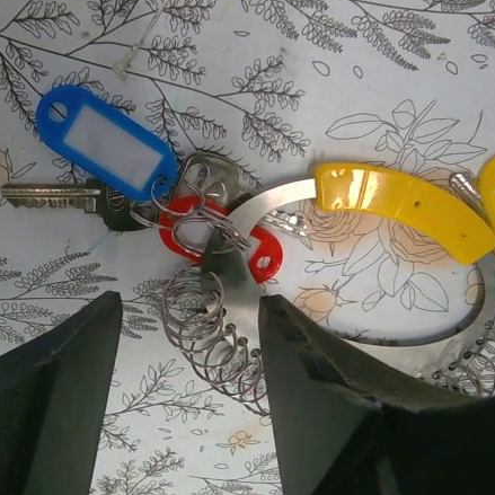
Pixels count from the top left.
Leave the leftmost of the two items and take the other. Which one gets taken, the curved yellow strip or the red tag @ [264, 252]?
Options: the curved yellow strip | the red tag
the curved yellow strip
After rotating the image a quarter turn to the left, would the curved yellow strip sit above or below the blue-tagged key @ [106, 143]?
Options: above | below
above
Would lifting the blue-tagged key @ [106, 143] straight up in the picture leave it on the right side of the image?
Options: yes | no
no
